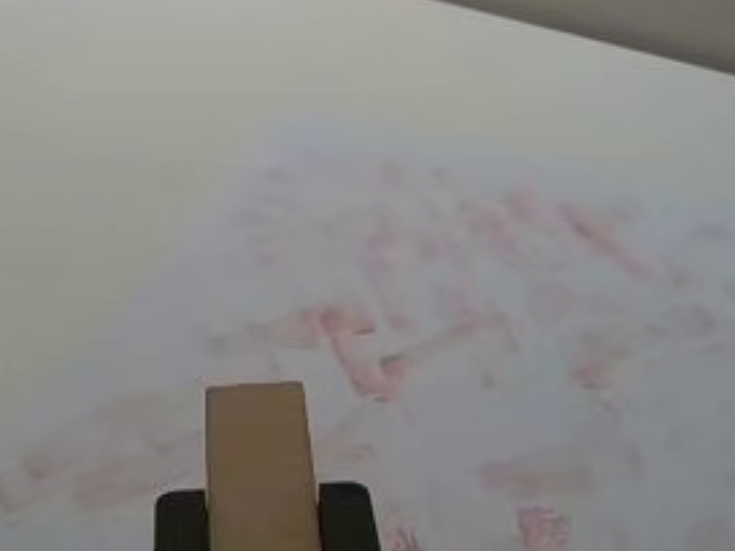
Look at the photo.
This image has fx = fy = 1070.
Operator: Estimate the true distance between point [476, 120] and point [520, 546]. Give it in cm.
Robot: 19.7 cm
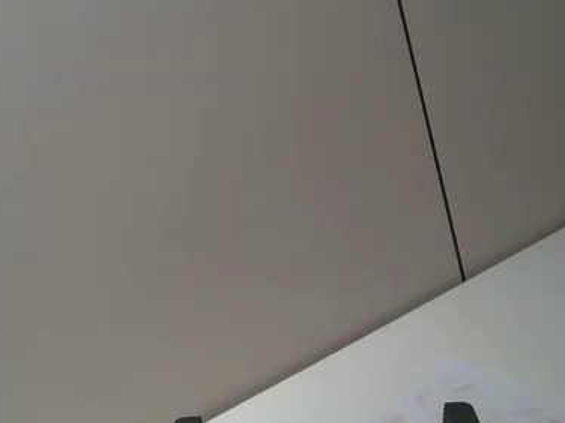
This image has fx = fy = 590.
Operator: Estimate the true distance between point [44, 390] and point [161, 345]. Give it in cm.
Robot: 9.2 cm
